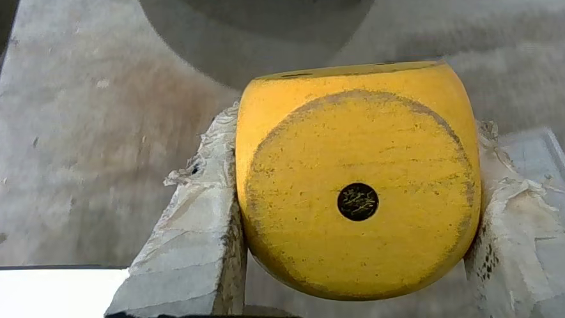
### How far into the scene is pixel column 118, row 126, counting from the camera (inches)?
32.1

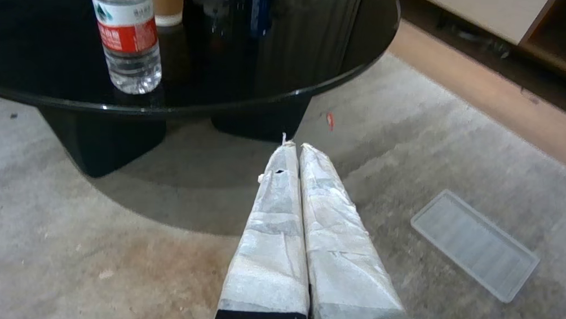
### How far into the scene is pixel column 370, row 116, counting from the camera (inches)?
47.6

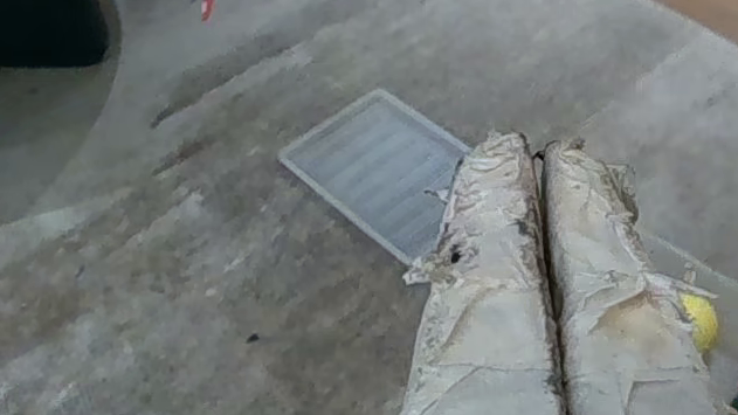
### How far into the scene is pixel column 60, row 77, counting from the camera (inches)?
48.0

